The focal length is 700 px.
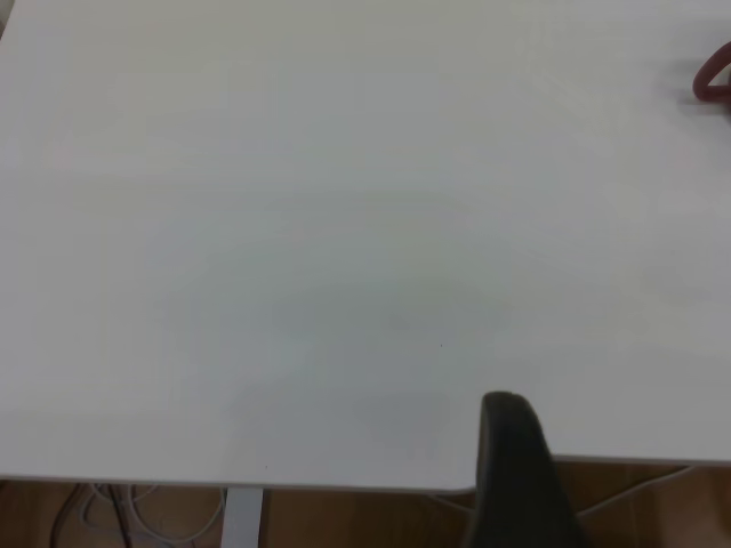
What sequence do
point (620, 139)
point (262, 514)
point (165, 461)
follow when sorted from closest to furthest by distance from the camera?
1. point (165, 461)
2. point (620, 139)
3. point (262, 514)

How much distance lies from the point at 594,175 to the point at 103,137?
39.4 cm

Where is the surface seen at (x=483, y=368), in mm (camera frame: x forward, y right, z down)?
(487, 77, 60)

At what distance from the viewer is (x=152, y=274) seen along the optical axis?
51.9 cm

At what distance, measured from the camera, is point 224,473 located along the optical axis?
458mm

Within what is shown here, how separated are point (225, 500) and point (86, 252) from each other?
2.930 feet

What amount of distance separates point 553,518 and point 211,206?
1.605 feet

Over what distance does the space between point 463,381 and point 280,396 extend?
0.126 m

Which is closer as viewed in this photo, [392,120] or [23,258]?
[23,258]

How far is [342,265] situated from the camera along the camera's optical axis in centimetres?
52.1

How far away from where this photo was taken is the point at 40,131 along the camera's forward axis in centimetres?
57.3

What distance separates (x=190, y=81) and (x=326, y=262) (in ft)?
0.682

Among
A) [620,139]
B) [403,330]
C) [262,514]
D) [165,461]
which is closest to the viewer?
[165,461]

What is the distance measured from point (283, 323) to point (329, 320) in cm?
3.3

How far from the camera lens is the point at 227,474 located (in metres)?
0.457

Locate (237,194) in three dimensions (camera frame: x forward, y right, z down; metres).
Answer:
(0.547, -0.106, -0.069)

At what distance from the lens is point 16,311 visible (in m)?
0.506

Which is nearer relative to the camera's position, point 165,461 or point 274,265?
point 165,461

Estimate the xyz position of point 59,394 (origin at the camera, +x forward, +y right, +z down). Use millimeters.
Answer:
(480, -213, 76)

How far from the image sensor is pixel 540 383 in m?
0.482

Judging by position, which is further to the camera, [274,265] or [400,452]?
[274,265]

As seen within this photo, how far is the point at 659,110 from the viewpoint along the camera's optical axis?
1.902 feet

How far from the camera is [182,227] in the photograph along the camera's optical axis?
1.755 feet
